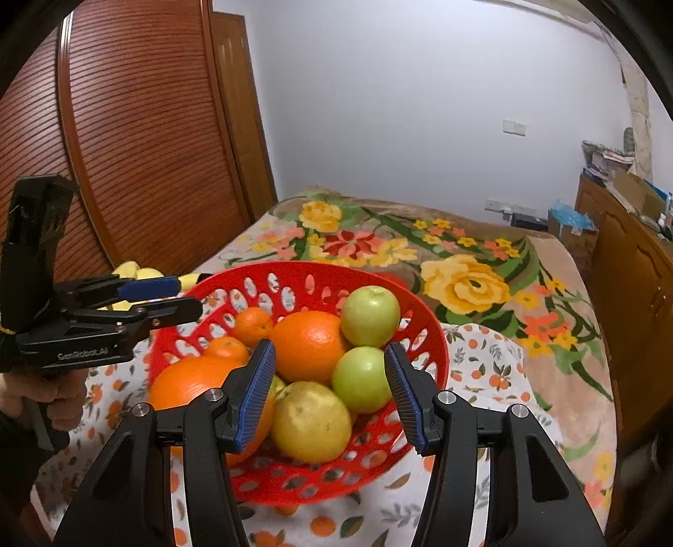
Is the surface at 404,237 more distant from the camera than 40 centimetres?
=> Yes.
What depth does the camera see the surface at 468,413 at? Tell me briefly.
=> Looks like 7 centimetres.
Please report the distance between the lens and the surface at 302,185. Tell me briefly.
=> Somewhere near 223 centimetres.
